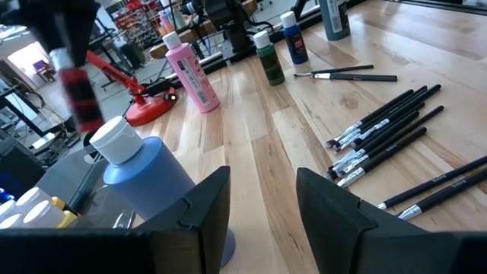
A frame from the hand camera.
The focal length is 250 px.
### If the picture were flipped upside down, would the blue bottle at (146, 175) be above the pink bottle at (179, 55)?
Yes

### Would the blue bottle at (146, 175) have to move leftward in the picture to reach its centre?
No

### Suppose a radar at the camera lens pinged once. Would the echo off the blue bottle at (146, 175) arrive after the echo off the pink bottle at (179, 55)?
No

